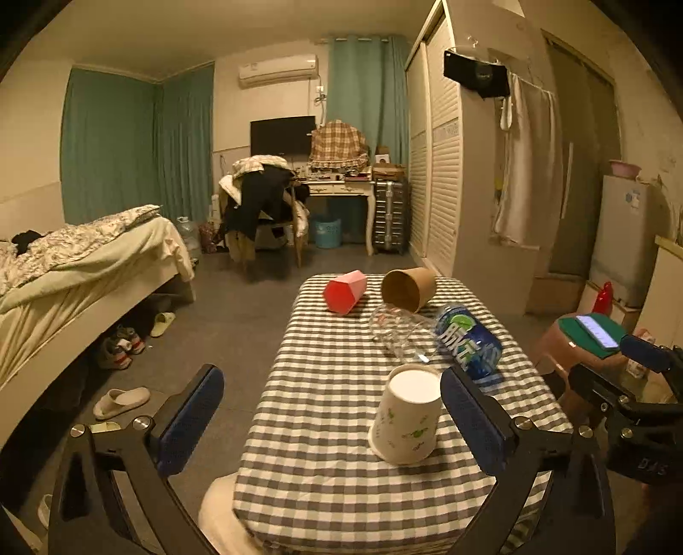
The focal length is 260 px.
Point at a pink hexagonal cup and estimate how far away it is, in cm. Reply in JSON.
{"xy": [345, 290], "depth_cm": 46.8}
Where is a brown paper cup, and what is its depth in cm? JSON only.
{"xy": [409, 290], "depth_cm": 48.6}
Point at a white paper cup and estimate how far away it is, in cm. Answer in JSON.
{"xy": [401, 436], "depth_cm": 19.9}
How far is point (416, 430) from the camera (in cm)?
19.3
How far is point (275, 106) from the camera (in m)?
2.338
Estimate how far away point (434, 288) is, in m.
0.481
